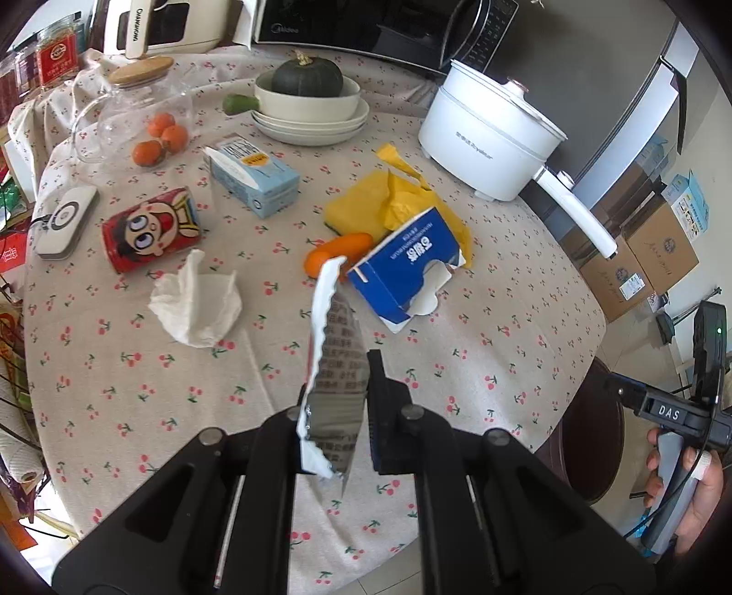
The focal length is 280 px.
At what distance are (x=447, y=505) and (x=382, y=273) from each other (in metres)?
0.18

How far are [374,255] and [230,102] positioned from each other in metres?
0.27

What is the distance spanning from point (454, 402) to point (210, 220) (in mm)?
281

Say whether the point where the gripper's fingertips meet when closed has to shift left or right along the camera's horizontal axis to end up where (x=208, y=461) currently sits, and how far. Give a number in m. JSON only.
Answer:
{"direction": "left", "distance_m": 0.037}

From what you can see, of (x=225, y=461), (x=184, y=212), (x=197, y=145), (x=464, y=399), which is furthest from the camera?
(x=197, y=145)

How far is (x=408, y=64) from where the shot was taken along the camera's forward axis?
15.29 inches

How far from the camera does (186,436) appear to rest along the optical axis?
14.7cm

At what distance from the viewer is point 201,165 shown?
27.8 centimetres

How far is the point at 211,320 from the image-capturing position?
0.18m

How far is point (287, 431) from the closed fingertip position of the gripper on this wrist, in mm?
64

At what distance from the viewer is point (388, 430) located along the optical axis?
2.98 inches

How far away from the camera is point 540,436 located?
0.668ft

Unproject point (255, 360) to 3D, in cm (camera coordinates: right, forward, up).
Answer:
(-7.2, 19.2, -5.3)

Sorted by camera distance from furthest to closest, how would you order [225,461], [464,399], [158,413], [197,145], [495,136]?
[495,136]
[197,145]
[464,399]
[158,413]
[225,461]

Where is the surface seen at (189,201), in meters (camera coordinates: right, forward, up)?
(-0.132, 0.190, 0.069)

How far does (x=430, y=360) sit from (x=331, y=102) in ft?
1.03

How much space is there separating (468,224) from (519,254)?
97 mm

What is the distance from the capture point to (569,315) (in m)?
0.32

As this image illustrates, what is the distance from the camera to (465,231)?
30.1 centimetres

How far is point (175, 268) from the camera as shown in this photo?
206 mm

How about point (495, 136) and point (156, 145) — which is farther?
point (495, 136)

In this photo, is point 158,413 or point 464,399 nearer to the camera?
point 158,413

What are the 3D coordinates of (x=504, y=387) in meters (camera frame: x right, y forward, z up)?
(0.141, 0.223, -0.092)

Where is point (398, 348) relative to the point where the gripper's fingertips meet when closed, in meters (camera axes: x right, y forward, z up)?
(0.038, 0.102, -0.017)

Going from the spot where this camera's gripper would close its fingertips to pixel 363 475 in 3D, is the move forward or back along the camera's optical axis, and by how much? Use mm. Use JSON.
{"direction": "forward", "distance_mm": 38}

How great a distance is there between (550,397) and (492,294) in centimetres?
13.8

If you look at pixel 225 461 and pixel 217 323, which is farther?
pixel 217 323
